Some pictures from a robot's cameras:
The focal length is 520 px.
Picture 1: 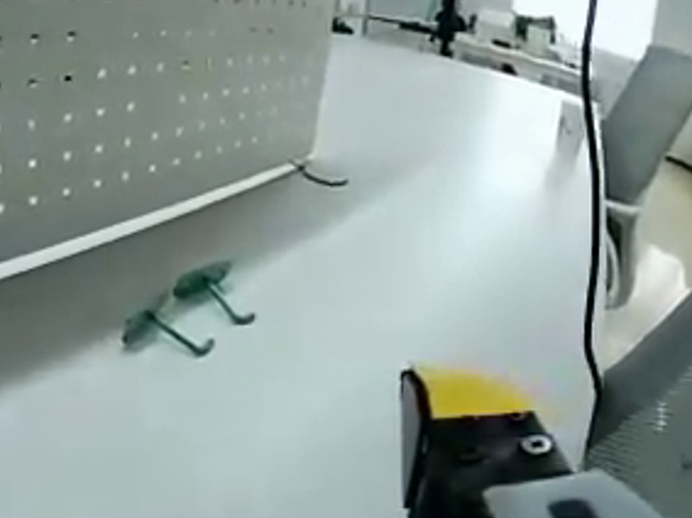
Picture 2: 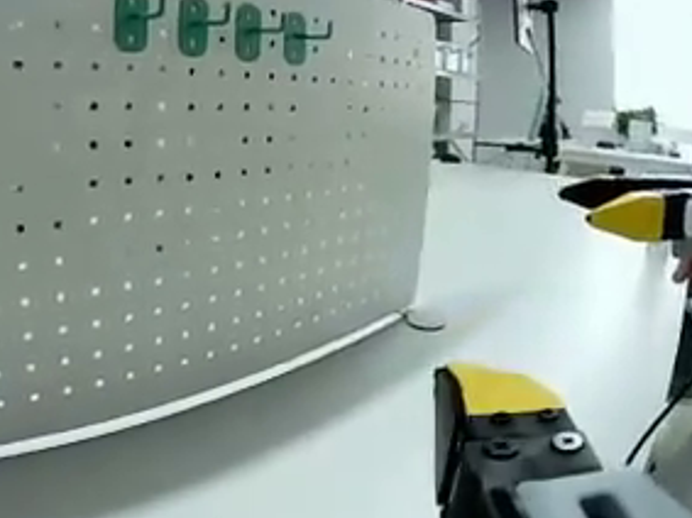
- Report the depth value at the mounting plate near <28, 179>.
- 26.9 cm
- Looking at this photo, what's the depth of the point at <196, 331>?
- 41.2 cm
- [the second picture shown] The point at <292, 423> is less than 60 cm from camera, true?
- yes
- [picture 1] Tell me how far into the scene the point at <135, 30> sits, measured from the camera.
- 29.0 cm
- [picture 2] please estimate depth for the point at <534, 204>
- 141.6 cm
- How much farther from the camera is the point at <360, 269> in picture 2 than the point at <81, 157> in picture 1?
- 26.8 cm
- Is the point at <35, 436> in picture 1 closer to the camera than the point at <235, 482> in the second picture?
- yes
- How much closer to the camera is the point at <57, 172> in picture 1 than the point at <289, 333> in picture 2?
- 22.0 cm
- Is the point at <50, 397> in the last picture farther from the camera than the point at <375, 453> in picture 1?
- yes
